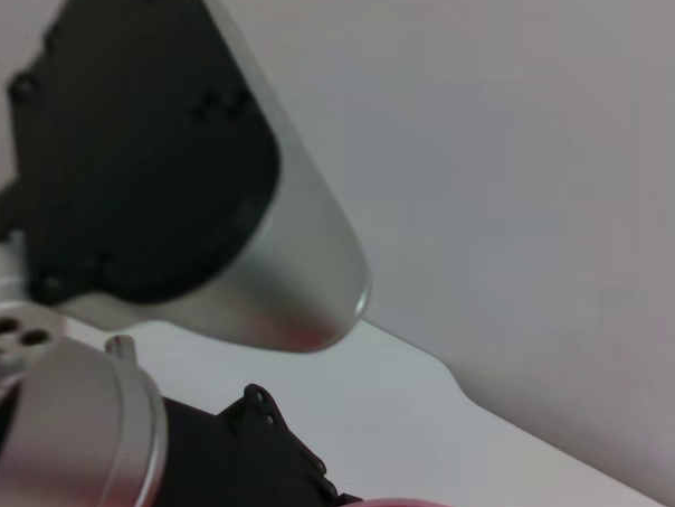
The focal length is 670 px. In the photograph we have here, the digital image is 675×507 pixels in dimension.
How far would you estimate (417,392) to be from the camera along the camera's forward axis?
1.750 ft

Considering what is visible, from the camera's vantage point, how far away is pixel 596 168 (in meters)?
0.399

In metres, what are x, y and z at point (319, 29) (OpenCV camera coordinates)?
(-0.013, -0.160, 0.487)

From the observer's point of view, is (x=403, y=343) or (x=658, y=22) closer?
(x=658, y=22)

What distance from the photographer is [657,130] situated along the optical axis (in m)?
0.367

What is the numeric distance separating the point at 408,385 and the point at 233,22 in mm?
311

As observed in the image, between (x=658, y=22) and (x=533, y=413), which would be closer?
(x=658, y=22)

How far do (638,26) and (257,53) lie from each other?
28.9 centimetres

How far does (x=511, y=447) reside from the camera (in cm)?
48.4

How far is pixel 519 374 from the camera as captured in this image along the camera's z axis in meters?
0.516

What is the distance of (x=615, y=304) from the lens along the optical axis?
432 mm

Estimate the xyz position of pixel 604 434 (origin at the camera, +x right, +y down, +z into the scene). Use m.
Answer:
(0.191, 0.130, 0.486)

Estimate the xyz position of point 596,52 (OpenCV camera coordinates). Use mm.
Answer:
(141, -110, 370)

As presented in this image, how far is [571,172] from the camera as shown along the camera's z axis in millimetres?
411

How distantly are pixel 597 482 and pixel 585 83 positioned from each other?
0.263 metres

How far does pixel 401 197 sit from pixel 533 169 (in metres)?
0.113

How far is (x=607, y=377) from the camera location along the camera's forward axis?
1.515 feet

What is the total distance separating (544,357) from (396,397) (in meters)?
0.117

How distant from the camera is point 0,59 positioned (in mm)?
763

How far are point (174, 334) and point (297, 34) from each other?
0.904 ft
